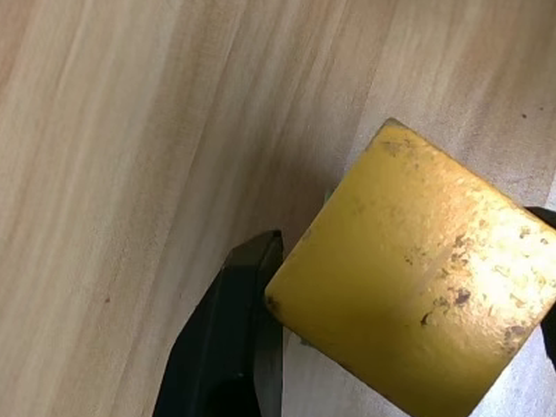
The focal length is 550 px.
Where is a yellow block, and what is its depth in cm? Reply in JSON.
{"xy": [421, 278], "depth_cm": 9.2}
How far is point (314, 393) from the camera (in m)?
0.214
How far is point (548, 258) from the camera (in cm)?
9.1
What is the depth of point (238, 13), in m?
0.219
